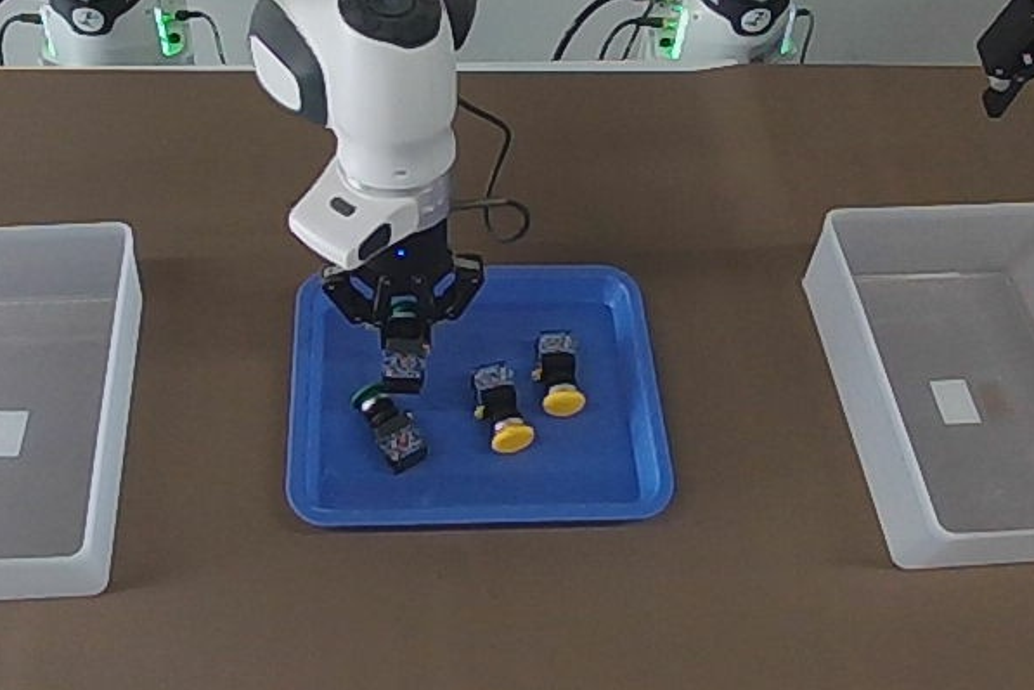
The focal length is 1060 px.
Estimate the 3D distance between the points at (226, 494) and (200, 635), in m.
0.122
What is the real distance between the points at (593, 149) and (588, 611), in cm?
51.5
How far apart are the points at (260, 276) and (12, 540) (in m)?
0.334
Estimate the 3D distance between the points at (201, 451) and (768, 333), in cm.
55.2
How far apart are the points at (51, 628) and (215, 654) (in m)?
0.136
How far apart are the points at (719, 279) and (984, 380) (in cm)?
26.1
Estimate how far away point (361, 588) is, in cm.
88.3
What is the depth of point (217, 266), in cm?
107.6
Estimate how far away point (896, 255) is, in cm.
107.8
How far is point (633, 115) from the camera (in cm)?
121.1
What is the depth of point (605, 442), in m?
0.965
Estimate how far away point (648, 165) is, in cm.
116.9
